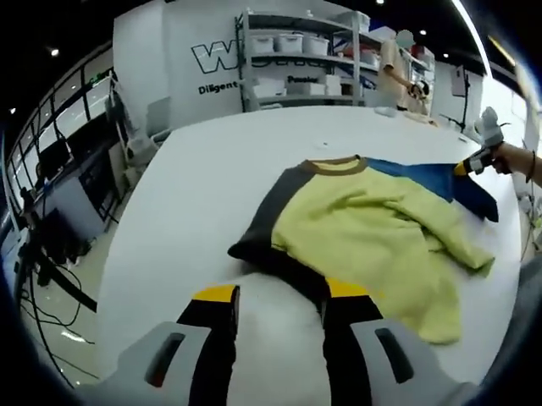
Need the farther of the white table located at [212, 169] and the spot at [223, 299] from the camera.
the white table located at [212, 169]
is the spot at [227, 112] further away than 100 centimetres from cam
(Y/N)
Y
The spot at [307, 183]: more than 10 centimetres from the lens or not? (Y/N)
Y
